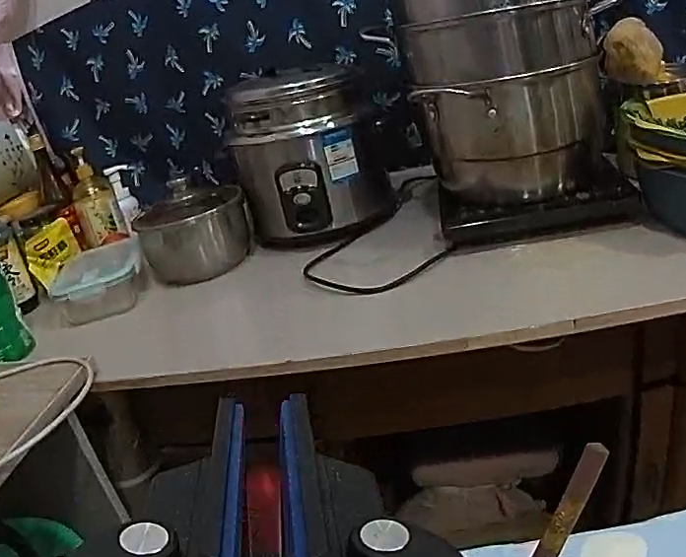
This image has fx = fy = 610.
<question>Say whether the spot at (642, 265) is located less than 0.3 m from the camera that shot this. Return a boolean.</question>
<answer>false</answer>
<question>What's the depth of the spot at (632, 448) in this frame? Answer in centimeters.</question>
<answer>82.4 cm, roughly.</answer>
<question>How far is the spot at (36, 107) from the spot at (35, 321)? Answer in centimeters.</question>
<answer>Just about 55.3 cm.</answer>
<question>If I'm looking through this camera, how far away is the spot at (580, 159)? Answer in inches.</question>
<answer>It's about 30.7 in away.</answer>
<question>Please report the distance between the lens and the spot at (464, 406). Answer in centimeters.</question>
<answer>Depth: 76.4 cm.</answer>
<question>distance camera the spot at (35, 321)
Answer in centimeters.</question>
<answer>About 93.2 cm.</answer>
